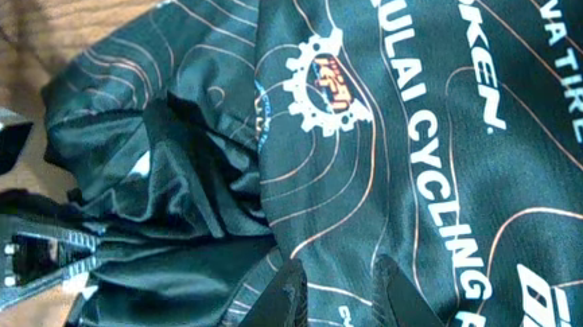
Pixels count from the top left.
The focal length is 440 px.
From the camera's point of view, which is nearer: the surface at (366, 180) or the surface at (61, 152)?
A: the surface at (61, 152) B: the surface at (366, 180)

B

Is the surface at (208, 31) less than 10 cm away from where the picture was taken?
A: Yes B: No

B

How far is the surface at (59, 296) from where the picture was taken?
A: 26 cm B: 16 cm C: 40 cm

C

